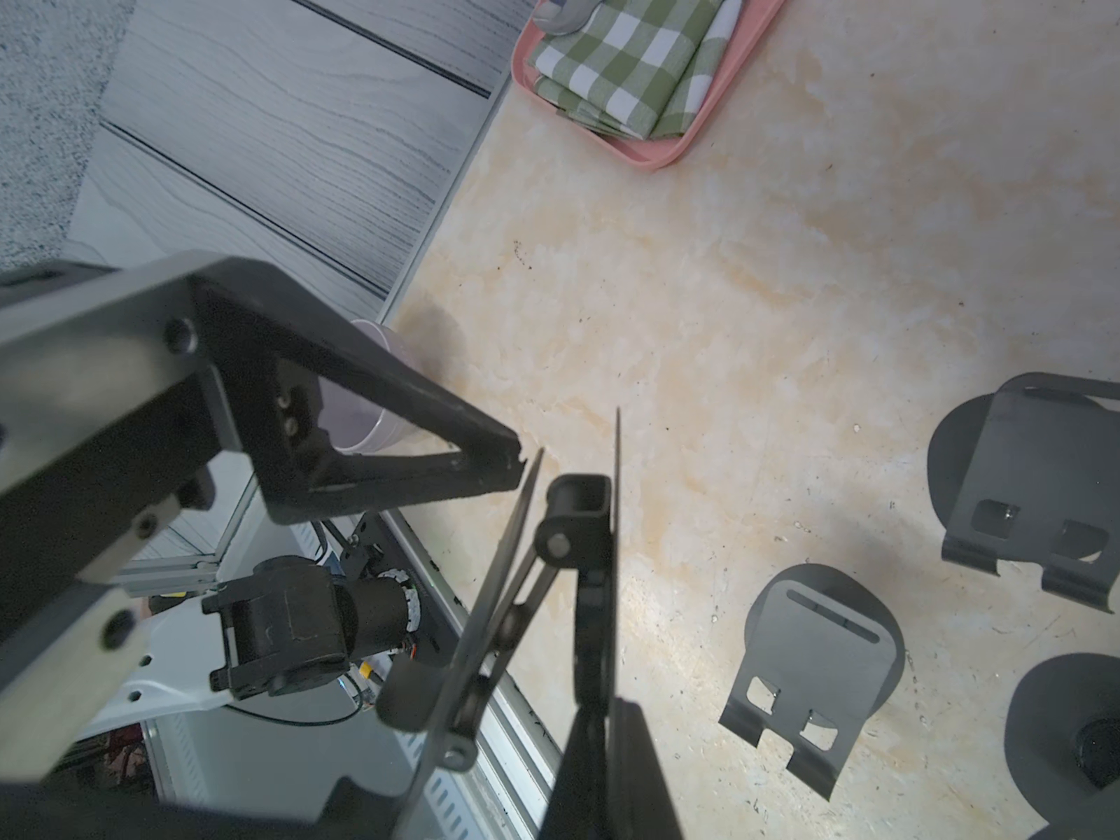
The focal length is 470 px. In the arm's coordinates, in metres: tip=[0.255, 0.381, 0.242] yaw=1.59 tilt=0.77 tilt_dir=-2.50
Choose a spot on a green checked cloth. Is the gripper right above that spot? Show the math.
Green checked cloth: pixel (619, 62)
Spot straight below the gripper: (774, 599)
Gap right in the image ~ -0.109 m
Gap up in the image ~ 0.366 m
Image right, in the arm's axes = (cos(yaw), sin(yaw)) = (cos(1.59), sin(1.59)) = (-0.019, 1.000)
Image up, in the arm's axes = (-sin(yaw), cos(yaw)) = (-1.000, -0.019)
Move = gap right * image right + gap up * image up = -0.109 * (-0.019, 1.000) + 0.366 * (-1.000, -0.019) = (-0.364, -0.116) m
New position = tip + move = (0.255, 0.381) + (-0.364, -0.116) = (-0.109, 0.265) m
Distance to move = sqrt((-0.364)**2 + (-0.116)**2) = 0.382 m
Lined up (within 0.02 m)? 0.382 >= 0.02, so no
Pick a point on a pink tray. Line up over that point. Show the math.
Pink tray: pixel (647, 155)
Spot straight below the gripper: (774, 599)
Gap right in the image ~ -0.093 m
Gap up in the image ~ 0.297 m
Image right, in the arm's axes = (cos(yaw), sin(yaw)) = (cos(1.59), sin(1.59)) = (-0.019, 1.000)
Image up, in the arm's axes = (-sin(yaw), cos(yaw)) = (-1.000, -0.019)
Move = gap right * image right + gap up * image up = -0.093 * (-0.019, 1.000) + 0.297 * (-1.000, -0.019) = (-0.295, -0.099) m
New position = tip + move = (0.255, 0.381) + (-0.295, -0.099) = (-0.040, 0.282) m
Distance to move = sqrt((-0.295)**2 + (-0.099)**2) = 0.311 m
Already lined up (within 0.02 m)? 0.311 >= 0.02, so no
